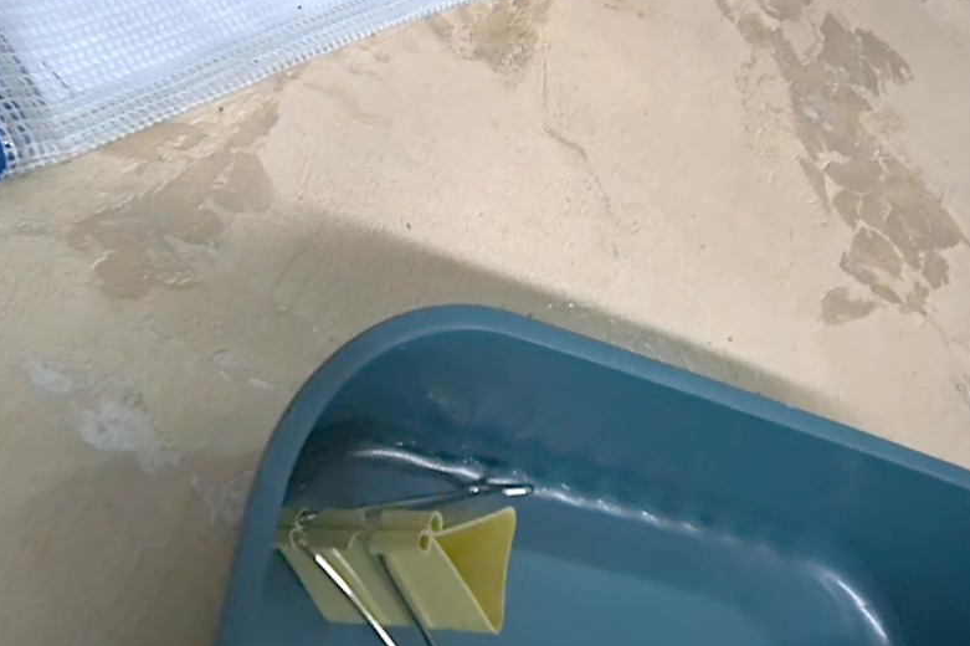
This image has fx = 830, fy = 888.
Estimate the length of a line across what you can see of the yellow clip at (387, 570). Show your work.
Physical span ~ 4.9 cm
Edges: (293, 570), (506, 570)
Apparent span = 506 - 293 = 213 px
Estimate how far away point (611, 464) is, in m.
0.23
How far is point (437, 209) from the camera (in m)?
0.27
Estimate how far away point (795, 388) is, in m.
0.30
